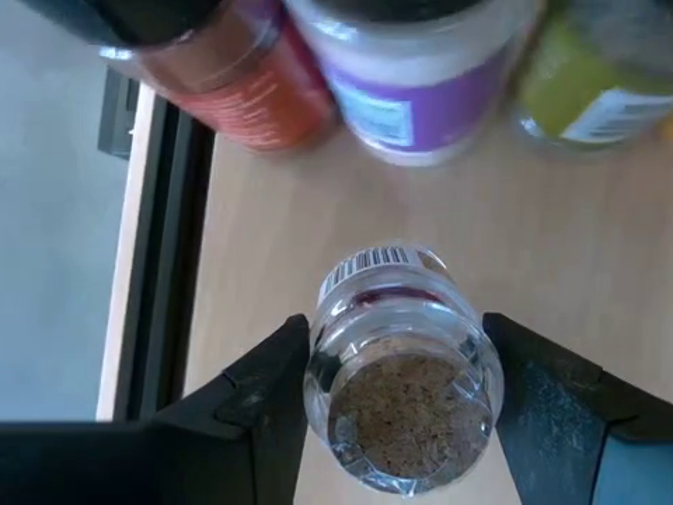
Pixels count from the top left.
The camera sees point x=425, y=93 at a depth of 0.089 m.
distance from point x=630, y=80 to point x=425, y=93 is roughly 0.038 m
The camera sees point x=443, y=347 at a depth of 0.077 m.
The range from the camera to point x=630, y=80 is 0.081 m.
